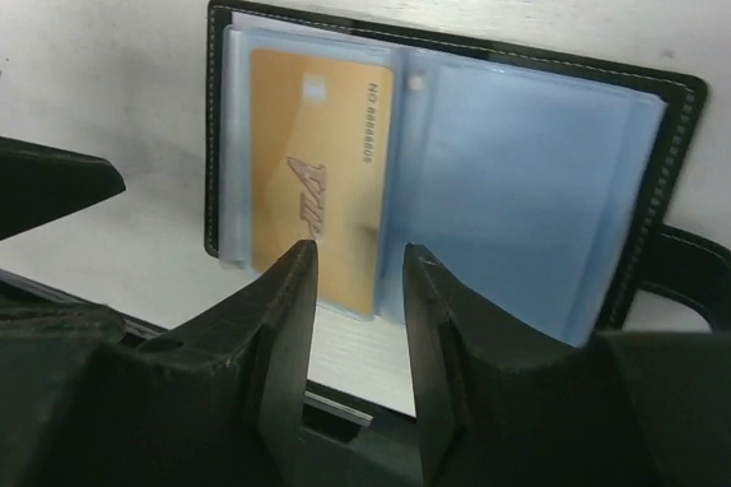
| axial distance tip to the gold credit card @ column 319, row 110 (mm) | 42 |
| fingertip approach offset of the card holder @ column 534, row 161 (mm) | 17 |
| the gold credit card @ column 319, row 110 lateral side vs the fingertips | left |
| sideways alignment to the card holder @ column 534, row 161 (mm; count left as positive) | -50 |
